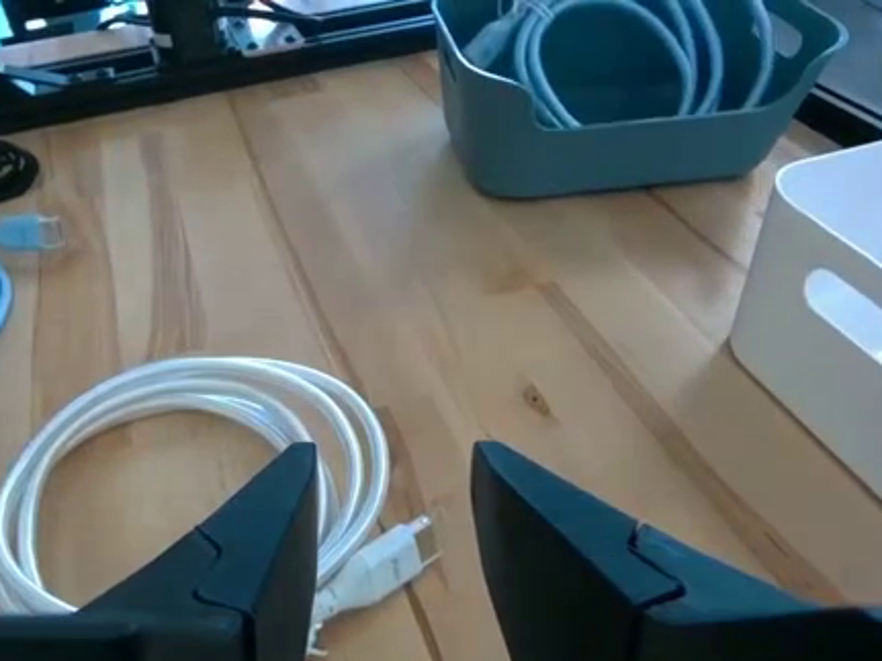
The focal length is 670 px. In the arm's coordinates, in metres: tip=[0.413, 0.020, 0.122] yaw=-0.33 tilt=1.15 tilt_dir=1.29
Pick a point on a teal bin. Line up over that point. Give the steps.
Teal bin: at (610, 72)
Where the gripper would land: below the picture
Offset right in the picture ≈ 0.160 m
Offset up in the picture ≈ 0.397 m
Picture right, in the arm's axes = (cos(yaw), sin(yaw)) = (cos(-0.33), sin(-0.33)) = (0.946, -0.324)
Picture up, in the arm's axes = (-sin(yaw), cos(yaw)) = (0.324, 0.946)
Move = offset right · picture right + offset up · picture up = 0.160 · (0.946, -0.324) + 0.397 · (0.324, 0.946) = (0.280, 0.324) m
Target = tip + move = (0.413, 0.020) + (0.280, 0.324) = (0.693, 0.344) m
Length of the move = √(0.280² + 0.324²) = 0.428 m
Lined up to begin with (within 0.02 m)? 0.428 ≥ 0.02, so no
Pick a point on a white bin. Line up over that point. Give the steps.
White bin: at (870, 316)
Where the gripper would land: below the picture
Offset right in the picture ≈ 0.169 m
Offset up in the picture ≈ 0.116 m
Picture right, in the arm's axes = (cos(yaw), sin(yaw)) = (cos(-0.33), sin(-0.33)) = (0.946, -0.324)
Picture up, in the arm's axes = (-sin(yaw), cos(yaw)) = (0.324, 0.946)
Move = offset right · picture right + offset up · picture up = 0.169 · (0.946, -0.324) + 0.116 · (0.324, 0.946) = (0.197, 0.055) m
Target = tip + move = (0.413, 0.020) + (0.197, 0.055) = (0.610, 0.075) m
Length of the move = √(0.197² + 0.055²) = 0.205 m
Lined up to begin with (within 0.02 m)? 0.205 ≥ 0.02, so no
